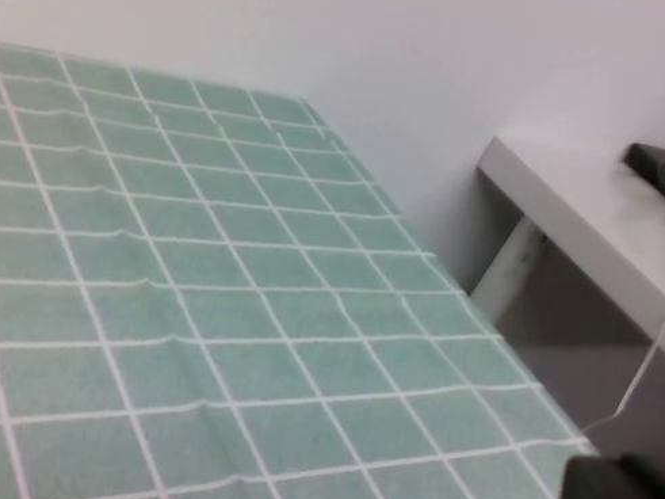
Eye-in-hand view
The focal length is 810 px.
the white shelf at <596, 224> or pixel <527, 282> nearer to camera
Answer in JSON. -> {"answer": "white shelf at <596, 224>"}
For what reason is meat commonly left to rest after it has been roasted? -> Resting allows the meat to retain more of its juices when it is carved.
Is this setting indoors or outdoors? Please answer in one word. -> Indoors
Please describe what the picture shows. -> The picture shows a flat surface covered in green material with a white grid pattern, beside a pale wall and a white shelf-like surface on the right.
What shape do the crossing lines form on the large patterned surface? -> The crossing lines form four-sided cells resembling squares.
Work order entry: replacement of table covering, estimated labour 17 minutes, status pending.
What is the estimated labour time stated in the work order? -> 17 minutes
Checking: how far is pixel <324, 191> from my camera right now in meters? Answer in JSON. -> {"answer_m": 0.541}
